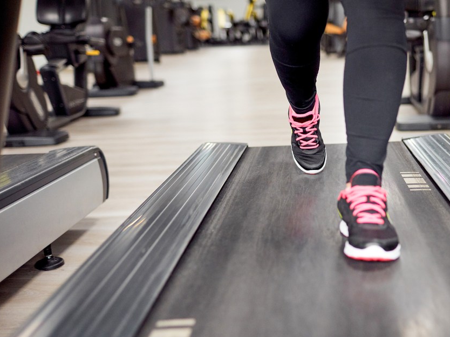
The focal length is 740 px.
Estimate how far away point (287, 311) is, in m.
1.10
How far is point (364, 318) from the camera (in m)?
1.08
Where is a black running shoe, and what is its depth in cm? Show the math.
Pixel: (367, 220)
Edges: (357, 171), (375, 261)
Size in the image = √((375 - 357)² + (261 - 171)²) = 92 px
Physical size ≈ 15.8 cm
Distance from the camera = focal length · physical size / size in the image = 740 · 15.8 / 92 = 127.1 cm
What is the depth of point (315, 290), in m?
1.16
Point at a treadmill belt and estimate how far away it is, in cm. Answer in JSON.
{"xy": [331, 298], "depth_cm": 113.4}
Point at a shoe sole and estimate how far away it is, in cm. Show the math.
Pixel: (368, 249)
Edges: (340, 232), (397, 259)
Size in the image = √((397 - 340)² + (259 - 232)²) = 63 px
Physical size ≈ 10.7 cm
Distance from the camera = focal length · physical size / size in the image = 740 · 10.7 / 63 = 125.7 cm
